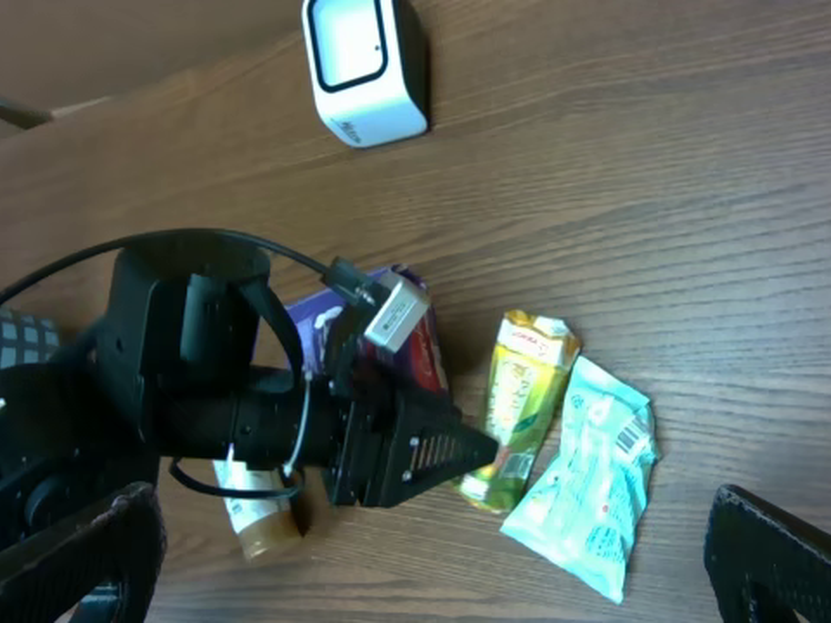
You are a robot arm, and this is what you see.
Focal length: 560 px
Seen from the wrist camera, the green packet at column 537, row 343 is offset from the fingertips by 7.0 cm to the right.
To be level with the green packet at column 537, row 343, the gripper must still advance 26.5 cm.
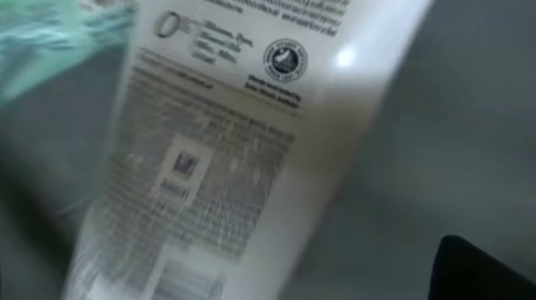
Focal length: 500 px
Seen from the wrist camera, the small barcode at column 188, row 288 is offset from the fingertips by 0.3 cm to the left.
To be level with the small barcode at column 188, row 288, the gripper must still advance 0.6 cm.
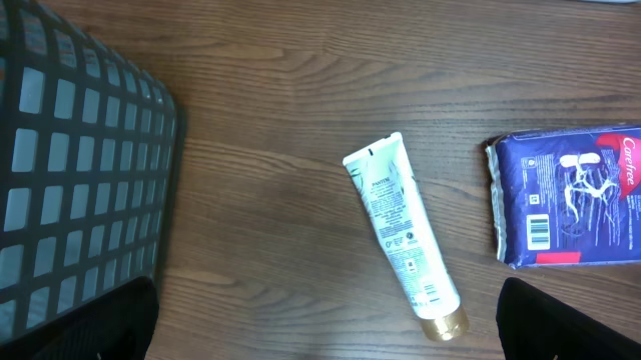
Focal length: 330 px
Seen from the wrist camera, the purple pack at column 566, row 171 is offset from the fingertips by 22.1 cm to the right.
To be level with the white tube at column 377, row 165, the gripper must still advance 25.1 cm.
